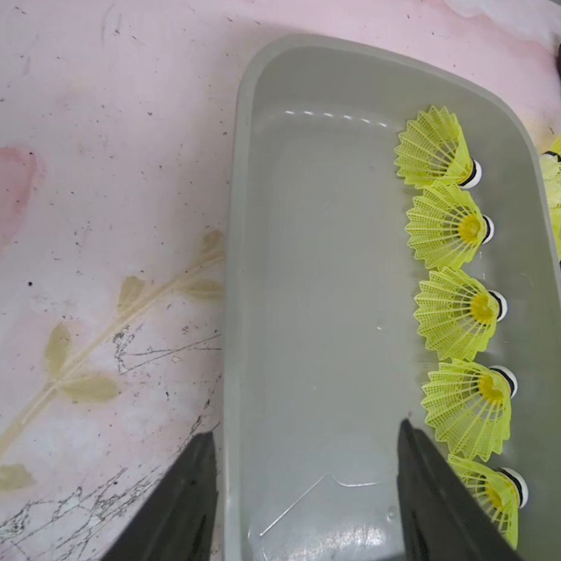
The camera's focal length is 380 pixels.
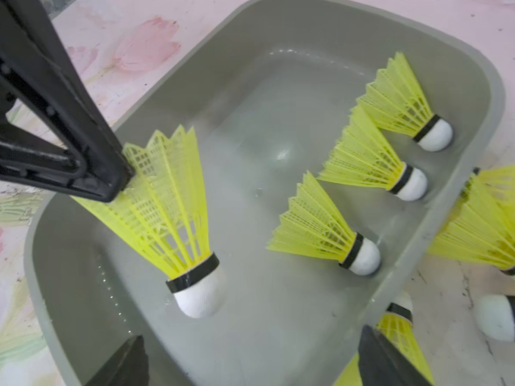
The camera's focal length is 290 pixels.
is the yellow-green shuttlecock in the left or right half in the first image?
right
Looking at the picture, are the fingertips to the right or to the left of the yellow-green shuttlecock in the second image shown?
left
